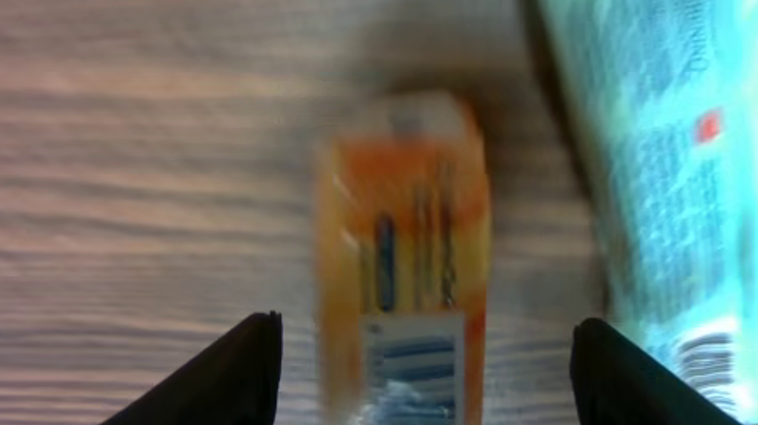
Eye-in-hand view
If the pasta package at (405, 224) and the teal packet at (746, 21) traded places, would the teal packet at (746, 21) then be on the right or left of the pasta package at (405, 224) in the photo?
left
Horizontally speaking, is the pasta package at (405, 224) between the teal packet at (746, 21) and the right edge of the image?
no
